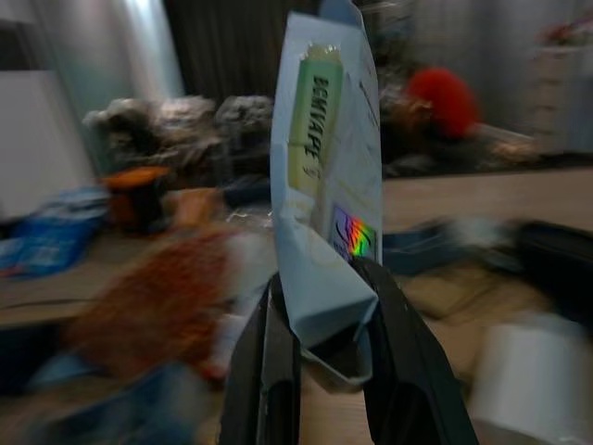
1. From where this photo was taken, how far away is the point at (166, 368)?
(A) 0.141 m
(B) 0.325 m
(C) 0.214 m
C
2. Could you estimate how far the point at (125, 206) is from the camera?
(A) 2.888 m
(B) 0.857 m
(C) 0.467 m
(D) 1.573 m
C
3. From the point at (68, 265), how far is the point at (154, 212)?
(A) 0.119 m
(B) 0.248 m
A
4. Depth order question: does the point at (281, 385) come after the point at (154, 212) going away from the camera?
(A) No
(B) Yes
A
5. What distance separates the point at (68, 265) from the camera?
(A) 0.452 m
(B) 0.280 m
A
